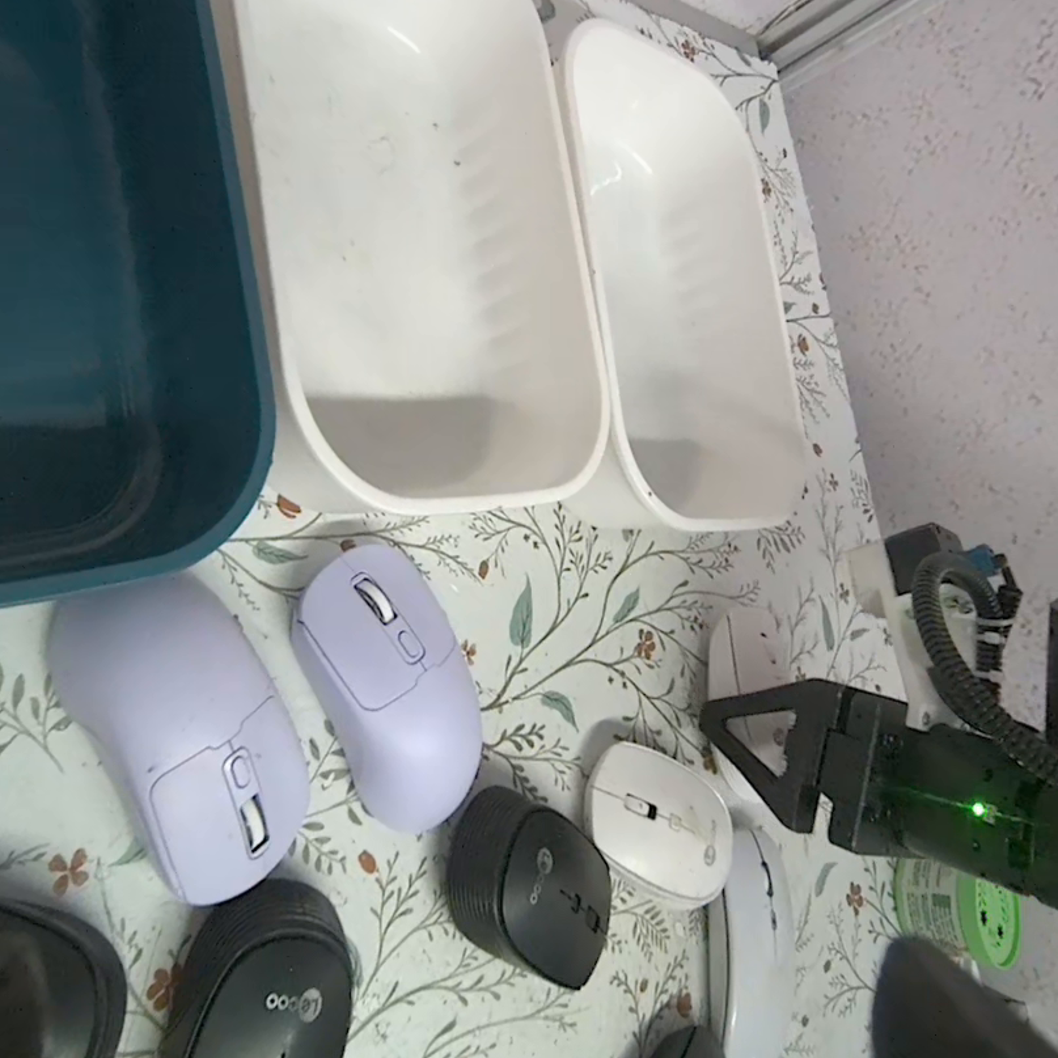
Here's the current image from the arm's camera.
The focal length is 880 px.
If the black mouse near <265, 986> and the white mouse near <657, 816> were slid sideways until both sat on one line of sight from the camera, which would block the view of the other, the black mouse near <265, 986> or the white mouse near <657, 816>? The black mouse
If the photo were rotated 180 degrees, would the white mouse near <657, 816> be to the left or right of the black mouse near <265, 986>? Left
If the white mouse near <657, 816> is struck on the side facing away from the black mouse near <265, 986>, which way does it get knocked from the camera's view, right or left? Left
